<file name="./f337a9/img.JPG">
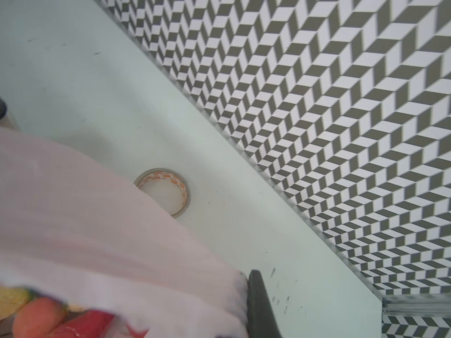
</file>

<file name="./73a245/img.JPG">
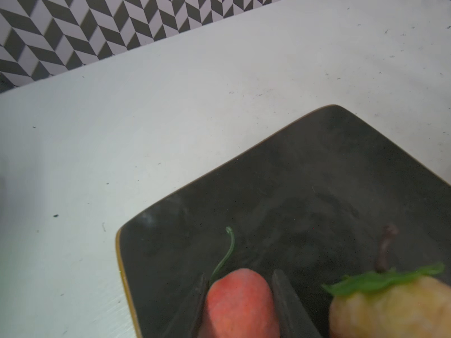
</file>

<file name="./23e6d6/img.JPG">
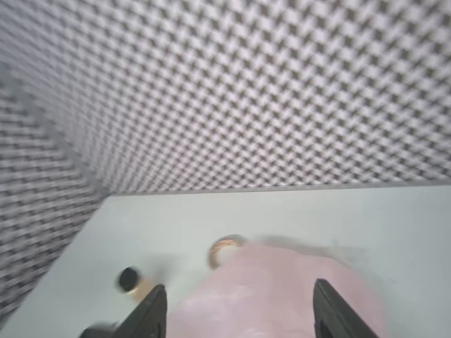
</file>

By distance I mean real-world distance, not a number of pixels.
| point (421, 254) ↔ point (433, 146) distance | 219 millimeters |
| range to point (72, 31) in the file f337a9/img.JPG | 428 millimeters |
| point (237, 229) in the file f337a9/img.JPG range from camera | 372 millimeters |
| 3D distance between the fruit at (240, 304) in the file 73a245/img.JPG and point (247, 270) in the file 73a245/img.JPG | 18 millimeters |
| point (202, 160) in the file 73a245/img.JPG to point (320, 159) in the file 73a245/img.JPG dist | 99 millimeters |
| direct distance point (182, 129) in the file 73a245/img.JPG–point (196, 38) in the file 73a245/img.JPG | 206 millimeters |
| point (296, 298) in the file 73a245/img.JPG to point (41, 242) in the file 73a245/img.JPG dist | 176 millimeters |
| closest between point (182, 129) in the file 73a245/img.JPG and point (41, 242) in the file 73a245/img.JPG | point (41, 242) in the file 73a245/img.JPG |
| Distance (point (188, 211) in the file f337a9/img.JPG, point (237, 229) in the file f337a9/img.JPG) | 103 millimeters |
